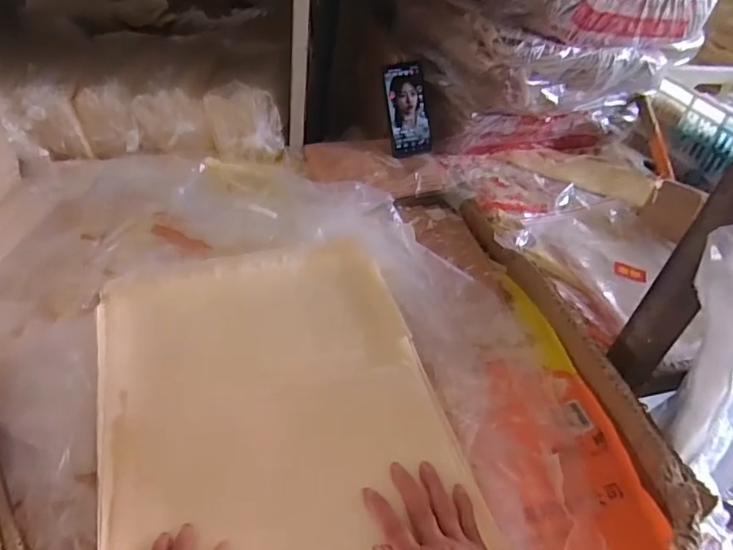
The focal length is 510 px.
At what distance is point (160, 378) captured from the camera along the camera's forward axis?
544mm

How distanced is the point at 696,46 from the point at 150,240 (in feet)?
4.861

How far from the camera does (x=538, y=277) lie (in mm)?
646

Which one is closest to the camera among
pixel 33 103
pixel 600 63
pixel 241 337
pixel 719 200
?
pixel 719 200

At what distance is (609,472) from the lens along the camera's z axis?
0.554 meters

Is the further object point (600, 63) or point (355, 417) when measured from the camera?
point (600, 63)

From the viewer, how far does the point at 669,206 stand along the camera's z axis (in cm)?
78.6

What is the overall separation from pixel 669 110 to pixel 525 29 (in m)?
0.506

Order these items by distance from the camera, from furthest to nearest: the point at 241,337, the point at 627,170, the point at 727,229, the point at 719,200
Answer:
the point at 627,170 > the point at 241,337 > the point at 719,200 > the point at 727,229

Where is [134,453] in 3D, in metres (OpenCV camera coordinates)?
(-0.222, 0.170, 0.476)

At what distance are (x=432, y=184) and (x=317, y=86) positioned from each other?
0.611 meters

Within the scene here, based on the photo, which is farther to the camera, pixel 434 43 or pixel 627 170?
pixel 627 170

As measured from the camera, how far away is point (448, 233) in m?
0.815

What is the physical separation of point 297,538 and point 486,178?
2.163 feet

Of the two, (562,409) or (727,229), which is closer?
(727,229)

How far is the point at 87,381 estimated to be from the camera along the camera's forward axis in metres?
0.514

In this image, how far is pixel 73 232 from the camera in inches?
28.02

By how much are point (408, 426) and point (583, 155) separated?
73.8 centimetres

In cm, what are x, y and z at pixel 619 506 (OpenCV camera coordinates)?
(25.7, 23.7, 53.4)

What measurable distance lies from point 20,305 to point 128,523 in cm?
33.2

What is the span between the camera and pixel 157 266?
0.634m

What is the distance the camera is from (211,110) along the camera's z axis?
844mm

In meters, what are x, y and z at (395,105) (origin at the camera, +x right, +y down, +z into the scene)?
(0.048, -0.295, 0.889)
